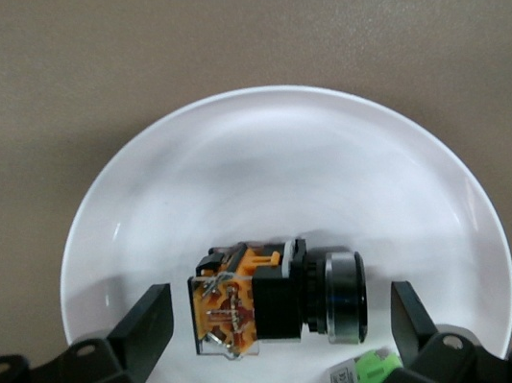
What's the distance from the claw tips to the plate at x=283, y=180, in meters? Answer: 0.049 m
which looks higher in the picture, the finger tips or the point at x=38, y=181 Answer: The point at x=38, y=181
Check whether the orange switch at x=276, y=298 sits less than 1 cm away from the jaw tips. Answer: No
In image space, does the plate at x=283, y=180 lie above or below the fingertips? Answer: Above
